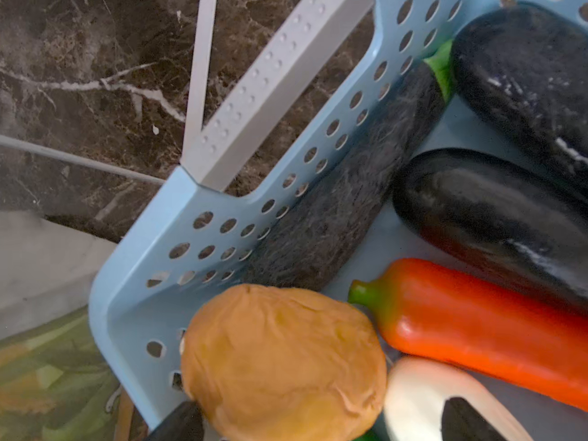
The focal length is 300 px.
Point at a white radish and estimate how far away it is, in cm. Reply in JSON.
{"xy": [410, 406], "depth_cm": 11.8}
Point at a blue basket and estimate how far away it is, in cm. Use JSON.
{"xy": [135, 276], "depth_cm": 10.6}
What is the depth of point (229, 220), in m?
0.128
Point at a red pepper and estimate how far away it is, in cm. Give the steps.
Pixel: (546, 341)
Opposite edges: (544, 395), (573, 315)
Size in pixels = sqrt((573 - 544)**2 + (395 - 315)**2) = 85 px
Real size ~ 3.4 cm
Distance = focal length * real size / size in pixels = 300 * 3.4 / 85 = 12.0 cm
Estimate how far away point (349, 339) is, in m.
0.114
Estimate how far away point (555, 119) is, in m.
0.113
